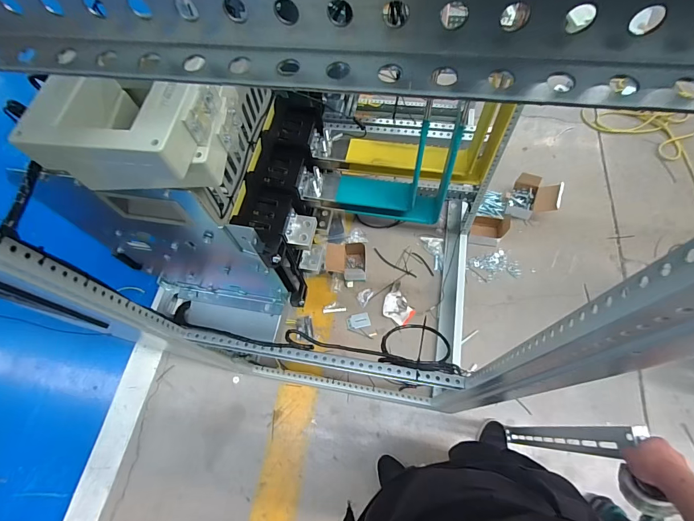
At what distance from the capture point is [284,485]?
3.888 feet

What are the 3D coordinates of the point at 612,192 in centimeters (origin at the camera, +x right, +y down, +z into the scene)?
(122.2, -31.3, 165.0)

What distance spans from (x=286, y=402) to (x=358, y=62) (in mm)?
1307

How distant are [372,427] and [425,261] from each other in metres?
0.67

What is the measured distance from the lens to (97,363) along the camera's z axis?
4.505 ft

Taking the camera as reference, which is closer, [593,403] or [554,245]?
[593,403]

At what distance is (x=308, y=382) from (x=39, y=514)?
96.9 centimetres

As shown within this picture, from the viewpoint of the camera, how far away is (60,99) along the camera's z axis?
1.276 ft

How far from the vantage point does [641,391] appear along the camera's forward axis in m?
1.27

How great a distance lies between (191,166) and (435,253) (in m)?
1.24

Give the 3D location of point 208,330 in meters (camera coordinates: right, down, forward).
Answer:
(-0.312, 0.159, 0.809)

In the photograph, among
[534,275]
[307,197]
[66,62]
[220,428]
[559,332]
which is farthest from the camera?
[534,275]

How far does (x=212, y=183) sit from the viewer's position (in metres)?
0.42

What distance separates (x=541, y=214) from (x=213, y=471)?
1.59 metres

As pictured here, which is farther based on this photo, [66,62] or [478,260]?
[478,260]

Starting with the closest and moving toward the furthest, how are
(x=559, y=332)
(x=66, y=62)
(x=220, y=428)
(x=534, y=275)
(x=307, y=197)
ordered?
(x=66, y=62) < (x=559, y=332) < (x=307, y=197) < (x=220, y=428) < (x=534, y=275)

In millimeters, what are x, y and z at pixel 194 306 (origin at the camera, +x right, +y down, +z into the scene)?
(-358, 109, 842)

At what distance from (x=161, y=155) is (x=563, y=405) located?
1.43m

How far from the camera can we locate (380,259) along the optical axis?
1517mm

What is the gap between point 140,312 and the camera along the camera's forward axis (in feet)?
2.19

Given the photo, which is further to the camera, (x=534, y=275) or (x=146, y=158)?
(x=534, y=275)

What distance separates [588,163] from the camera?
66.02 inches

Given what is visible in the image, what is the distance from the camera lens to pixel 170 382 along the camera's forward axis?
1315 mm
